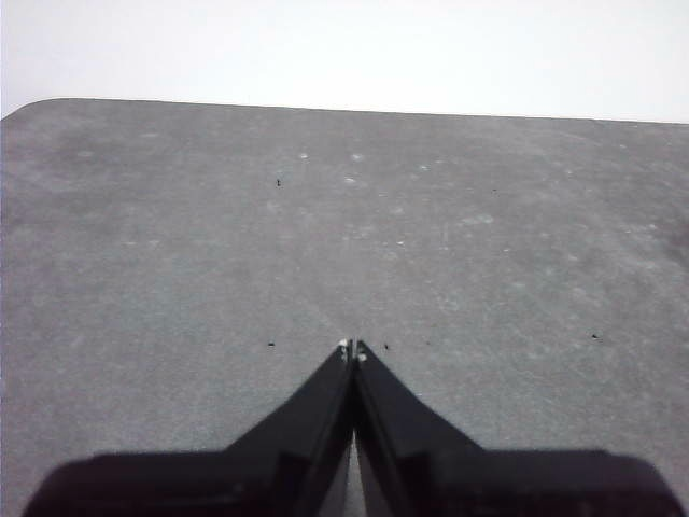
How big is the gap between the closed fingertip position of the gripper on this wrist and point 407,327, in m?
0.210

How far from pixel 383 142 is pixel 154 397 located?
48.2 centimetres

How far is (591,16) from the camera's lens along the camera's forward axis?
725 millimetres

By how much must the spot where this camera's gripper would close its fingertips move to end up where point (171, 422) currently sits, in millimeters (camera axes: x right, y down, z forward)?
(-95, 60, 128)

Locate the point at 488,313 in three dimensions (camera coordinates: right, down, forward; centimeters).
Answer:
(9.9, 4.0, 35.7)

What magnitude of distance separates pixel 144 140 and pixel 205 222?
0.230 meters

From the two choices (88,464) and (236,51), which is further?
(236,51)

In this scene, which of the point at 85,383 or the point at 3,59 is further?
the point at 3,59

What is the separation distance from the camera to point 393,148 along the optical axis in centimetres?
64.6

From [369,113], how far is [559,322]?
515 millimetres

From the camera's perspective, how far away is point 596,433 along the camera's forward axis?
0.895ft

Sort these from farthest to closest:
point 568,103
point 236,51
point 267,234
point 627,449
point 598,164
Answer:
point 568,103 > point 236,51 > point 598,164 > point 267,234 > point 627,449

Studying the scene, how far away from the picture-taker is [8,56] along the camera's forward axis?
68.7cm

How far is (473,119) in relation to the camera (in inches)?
30.83

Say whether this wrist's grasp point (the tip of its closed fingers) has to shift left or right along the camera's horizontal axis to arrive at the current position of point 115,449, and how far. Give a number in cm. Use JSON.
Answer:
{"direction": "left", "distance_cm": 11.7}

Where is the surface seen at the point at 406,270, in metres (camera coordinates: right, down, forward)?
(0.044, 0.009, 0.398)

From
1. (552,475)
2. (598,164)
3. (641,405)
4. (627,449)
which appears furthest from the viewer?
(598,164)

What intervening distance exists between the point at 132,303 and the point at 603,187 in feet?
1.714

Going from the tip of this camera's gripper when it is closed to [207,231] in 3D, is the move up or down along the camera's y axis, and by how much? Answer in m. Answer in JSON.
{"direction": "up", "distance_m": 0.052}

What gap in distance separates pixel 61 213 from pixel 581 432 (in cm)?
44.1

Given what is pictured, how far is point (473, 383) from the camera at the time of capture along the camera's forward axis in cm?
29.8

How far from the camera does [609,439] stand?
27.0 cm

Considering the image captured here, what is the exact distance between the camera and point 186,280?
1.202 ft

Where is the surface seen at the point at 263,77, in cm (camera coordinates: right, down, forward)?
(-13.3, -27.2, 73.2)

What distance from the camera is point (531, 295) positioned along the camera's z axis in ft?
1.251

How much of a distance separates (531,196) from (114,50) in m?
0.599

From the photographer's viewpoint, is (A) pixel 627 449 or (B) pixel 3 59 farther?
(B) pixel 3 59
